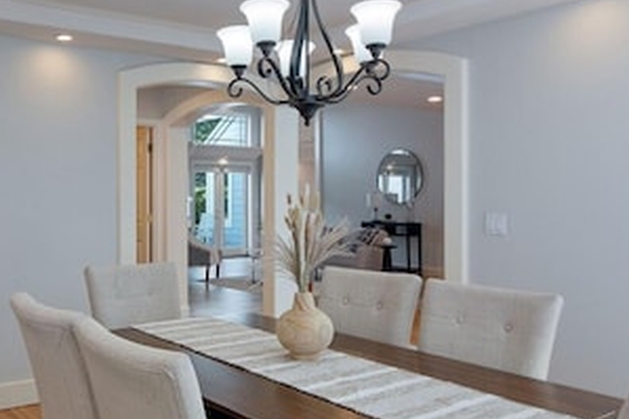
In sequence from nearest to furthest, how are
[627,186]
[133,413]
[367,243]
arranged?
1. [133,413]
2. [627,186]
3. [367,243]

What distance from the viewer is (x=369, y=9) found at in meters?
2.26

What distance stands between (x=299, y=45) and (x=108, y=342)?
1363mm

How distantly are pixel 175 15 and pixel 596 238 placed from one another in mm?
2740

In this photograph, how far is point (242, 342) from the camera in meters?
2.55

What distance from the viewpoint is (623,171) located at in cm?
364

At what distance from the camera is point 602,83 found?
3.69 meters

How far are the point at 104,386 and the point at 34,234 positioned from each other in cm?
272

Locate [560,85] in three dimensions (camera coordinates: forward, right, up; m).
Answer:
(3.84, 1.29, 0.68)

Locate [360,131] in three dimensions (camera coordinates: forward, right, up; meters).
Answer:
(10.64, 0.66, 1.25)

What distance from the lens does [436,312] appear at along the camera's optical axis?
2.72 meters

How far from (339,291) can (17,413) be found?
89.0 inches

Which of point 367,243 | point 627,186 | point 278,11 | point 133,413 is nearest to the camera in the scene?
point 133,413

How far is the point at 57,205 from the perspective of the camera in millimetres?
4064

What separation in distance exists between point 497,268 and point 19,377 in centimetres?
304

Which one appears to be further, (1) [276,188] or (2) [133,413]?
(1) [276,188]

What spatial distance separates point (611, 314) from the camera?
3.70m

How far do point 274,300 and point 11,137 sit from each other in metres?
2.46

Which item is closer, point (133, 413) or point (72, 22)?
point (133, 413)

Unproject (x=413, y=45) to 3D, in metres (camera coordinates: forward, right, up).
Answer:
(4.52, 0.62, 1.10)

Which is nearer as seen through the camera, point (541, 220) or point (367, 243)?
point (541, 220)

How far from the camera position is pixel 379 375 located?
2.17 m

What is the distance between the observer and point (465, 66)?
4222 millimetres
